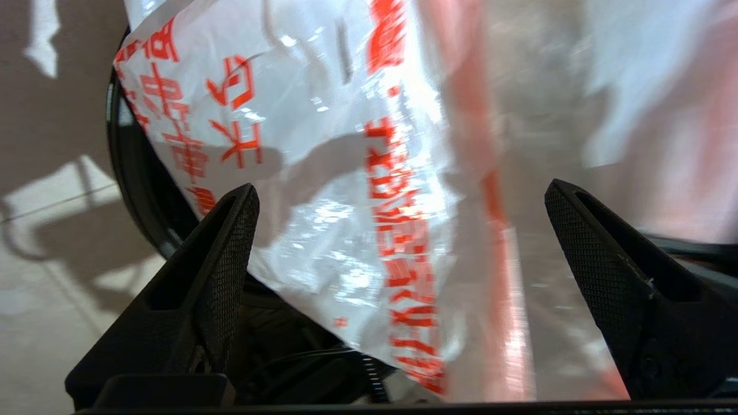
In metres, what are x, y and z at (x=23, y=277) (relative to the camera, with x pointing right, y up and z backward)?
(-0.390, -0.075, -0.422)

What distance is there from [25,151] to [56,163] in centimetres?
2.7

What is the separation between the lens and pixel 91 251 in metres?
0.45

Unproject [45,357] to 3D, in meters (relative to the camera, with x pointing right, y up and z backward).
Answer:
(-0.403, -0.182, -0.467)

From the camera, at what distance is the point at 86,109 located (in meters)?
0.41

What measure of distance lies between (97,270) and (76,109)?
19.4cm

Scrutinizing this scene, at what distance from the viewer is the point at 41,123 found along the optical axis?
39.0 centimetres

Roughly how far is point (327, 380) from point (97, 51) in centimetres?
43.7

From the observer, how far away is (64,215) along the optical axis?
0.42 m

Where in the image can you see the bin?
(132, 189)

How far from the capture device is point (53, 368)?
47.7 centimetres

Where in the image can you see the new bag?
(357, 173)

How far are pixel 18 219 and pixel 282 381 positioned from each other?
0.34 meters

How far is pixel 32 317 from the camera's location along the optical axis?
1.451 ft

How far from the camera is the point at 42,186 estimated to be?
0.41 metres

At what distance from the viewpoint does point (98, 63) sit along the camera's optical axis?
399mm
